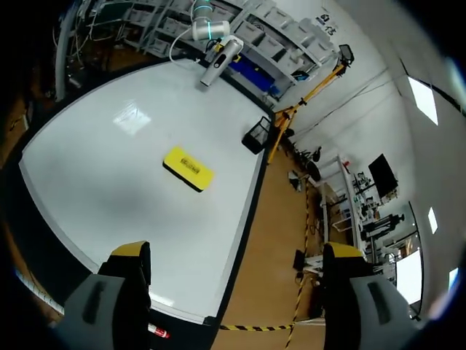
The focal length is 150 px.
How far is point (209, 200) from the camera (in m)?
0.338
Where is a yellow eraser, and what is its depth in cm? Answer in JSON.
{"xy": [178, 162], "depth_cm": 30.1}
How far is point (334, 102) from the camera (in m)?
1.997
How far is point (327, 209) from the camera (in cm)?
220.6
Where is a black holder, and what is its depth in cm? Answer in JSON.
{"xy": [255, 140], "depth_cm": 50.5}
